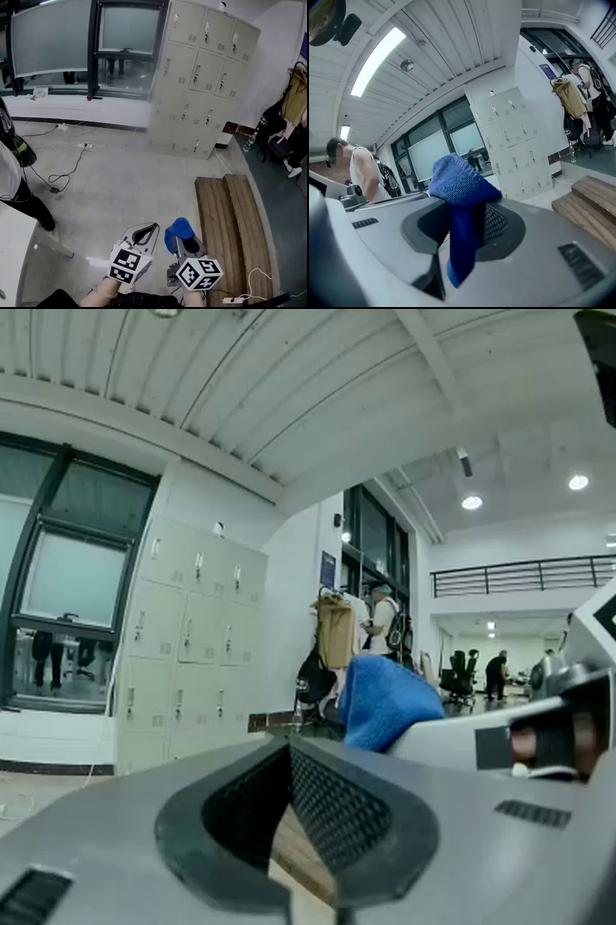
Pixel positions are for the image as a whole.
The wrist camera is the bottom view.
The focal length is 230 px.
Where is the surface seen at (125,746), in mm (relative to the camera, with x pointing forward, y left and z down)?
(1020, 1060, 775)

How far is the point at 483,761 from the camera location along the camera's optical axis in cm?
8.2

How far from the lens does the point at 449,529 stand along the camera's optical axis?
676.5cm

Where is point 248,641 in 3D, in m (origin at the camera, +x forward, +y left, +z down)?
(1.698, 0.444, 0.192)

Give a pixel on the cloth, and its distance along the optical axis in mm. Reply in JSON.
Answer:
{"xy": [390, 699], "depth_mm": 117}

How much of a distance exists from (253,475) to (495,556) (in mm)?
7013

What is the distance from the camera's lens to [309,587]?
2.91m

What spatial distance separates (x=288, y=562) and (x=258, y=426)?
1436mm

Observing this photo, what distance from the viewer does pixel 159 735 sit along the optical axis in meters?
1.18

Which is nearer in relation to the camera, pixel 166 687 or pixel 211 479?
pixel 166 687

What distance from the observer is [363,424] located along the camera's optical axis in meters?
1.57

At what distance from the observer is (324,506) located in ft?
10.52

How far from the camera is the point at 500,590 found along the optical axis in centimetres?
579.2

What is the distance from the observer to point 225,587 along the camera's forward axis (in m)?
1.57

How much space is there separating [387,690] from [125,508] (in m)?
2.58

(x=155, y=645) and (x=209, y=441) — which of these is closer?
(x=155, y=645)

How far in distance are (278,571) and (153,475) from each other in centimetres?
163.9
